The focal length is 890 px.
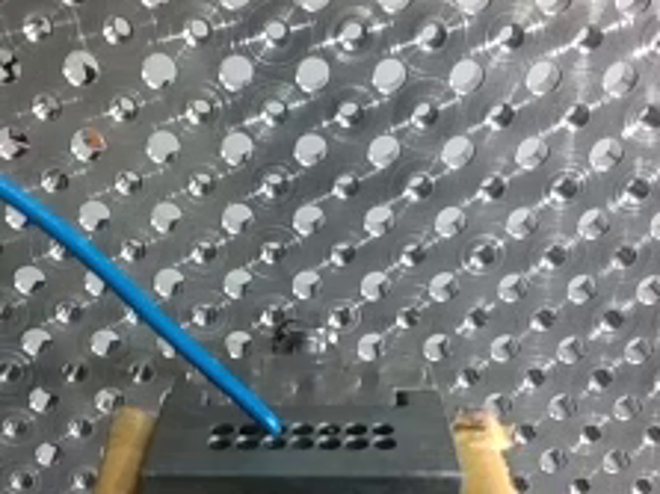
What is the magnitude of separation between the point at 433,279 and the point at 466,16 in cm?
7.3

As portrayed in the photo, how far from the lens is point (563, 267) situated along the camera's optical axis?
0.259 meters

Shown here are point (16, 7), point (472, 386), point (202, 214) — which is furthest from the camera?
point (472, 386)

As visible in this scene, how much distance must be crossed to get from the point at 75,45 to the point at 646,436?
20.6 centimetres

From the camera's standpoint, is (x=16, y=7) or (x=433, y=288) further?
(x=433, y=288)

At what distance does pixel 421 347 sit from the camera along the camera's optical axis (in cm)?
26.6

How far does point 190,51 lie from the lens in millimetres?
232

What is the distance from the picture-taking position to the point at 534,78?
0.240 m

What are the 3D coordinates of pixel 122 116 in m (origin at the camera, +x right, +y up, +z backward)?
(-0.055, 0.035, -0.238)

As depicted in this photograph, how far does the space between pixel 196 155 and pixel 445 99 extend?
0.223 feet

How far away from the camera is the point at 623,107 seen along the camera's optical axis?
0.243 meters

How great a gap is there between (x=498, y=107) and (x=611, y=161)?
3.5 centimetres

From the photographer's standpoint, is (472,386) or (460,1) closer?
(460,1)

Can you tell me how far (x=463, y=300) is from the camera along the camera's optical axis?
26.2 centimetres

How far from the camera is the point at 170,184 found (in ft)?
0.803

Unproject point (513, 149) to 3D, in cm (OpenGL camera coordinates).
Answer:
(4.9, 2.6, -24.6)

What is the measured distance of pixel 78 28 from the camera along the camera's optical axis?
0.229 metres

